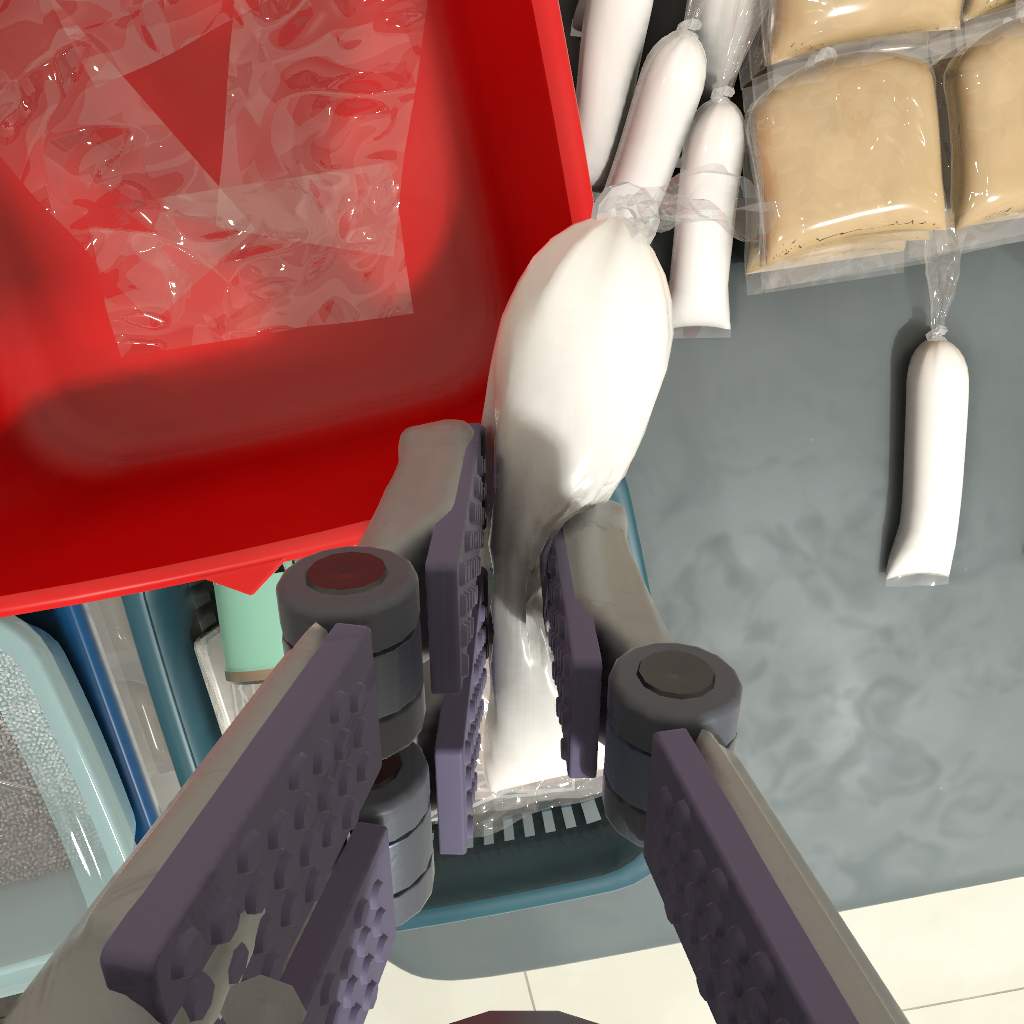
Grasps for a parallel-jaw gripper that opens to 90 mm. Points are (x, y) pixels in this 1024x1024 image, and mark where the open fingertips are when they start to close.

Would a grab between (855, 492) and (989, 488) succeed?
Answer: Yes

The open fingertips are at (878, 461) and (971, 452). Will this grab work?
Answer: Yes

